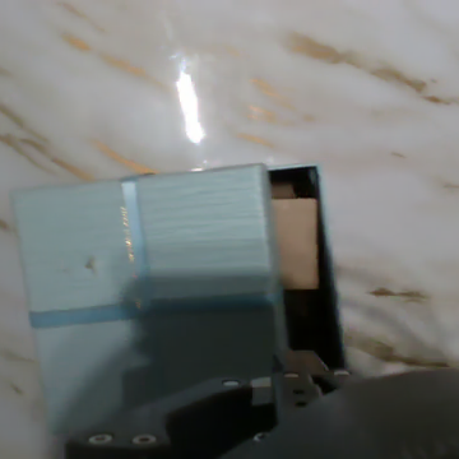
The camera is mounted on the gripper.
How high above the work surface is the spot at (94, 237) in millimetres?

80

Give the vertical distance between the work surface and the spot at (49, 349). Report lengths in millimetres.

68

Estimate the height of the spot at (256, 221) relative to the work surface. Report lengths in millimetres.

103

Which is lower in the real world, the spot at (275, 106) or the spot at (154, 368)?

spot at (275, 106)

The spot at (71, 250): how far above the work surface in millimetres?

76

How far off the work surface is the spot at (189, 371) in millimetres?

89

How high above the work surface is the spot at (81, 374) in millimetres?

73

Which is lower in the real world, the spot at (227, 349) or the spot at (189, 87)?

spot at (189, 87)

